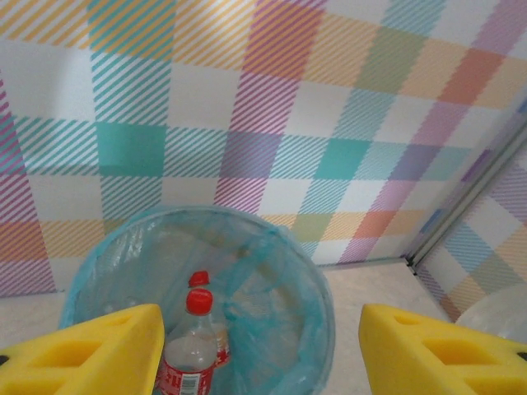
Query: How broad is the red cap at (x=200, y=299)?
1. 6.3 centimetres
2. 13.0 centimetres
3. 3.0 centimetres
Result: 3
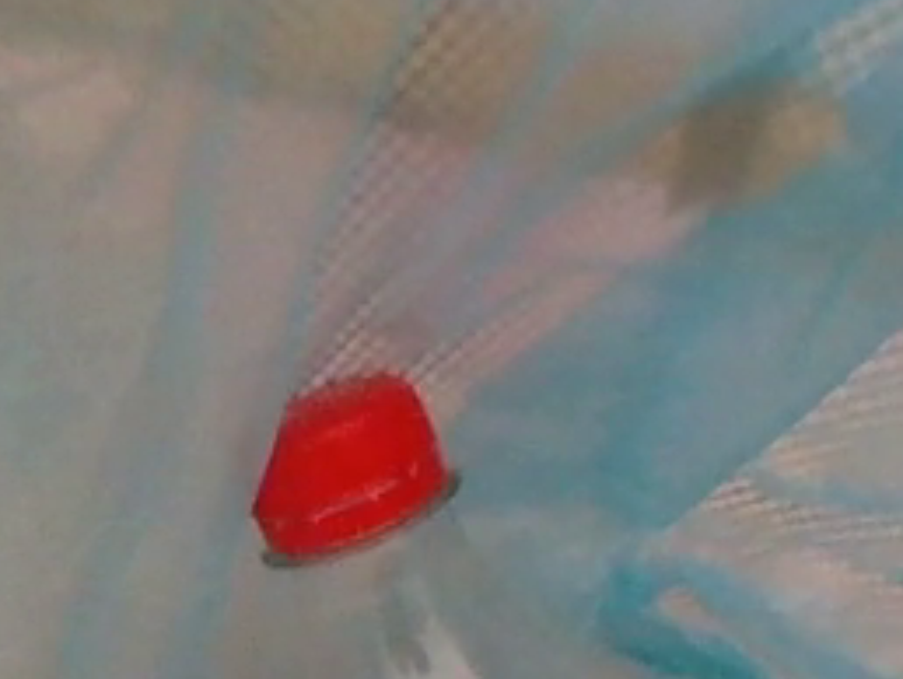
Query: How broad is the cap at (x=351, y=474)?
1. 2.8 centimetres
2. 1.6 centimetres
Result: 1
